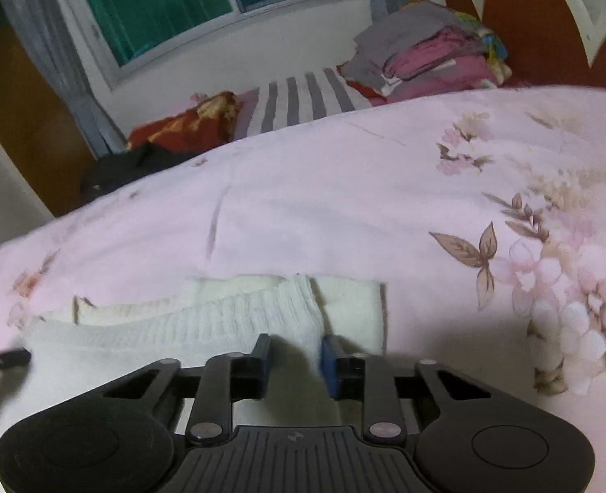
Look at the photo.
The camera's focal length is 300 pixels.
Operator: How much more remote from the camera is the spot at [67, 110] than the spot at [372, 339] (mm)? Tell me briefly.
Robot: 1141 millimeters.
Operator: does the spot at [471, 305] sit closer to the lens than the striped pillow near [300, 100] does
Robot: Yes
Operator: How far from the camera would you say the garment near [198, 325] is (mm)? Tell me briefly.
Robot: Roughly 159 millimeters.
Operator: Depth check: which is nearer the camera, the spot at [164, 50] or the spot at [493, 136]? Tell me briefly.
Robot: I'd say the spot at [493, 136].
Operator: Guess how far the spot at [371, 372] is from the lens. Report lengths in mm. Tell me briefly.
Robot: Looks like 82 millimeters.
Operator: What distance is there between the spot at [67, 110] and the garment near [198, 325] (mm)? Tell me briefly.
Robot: About 1983 millimeters.
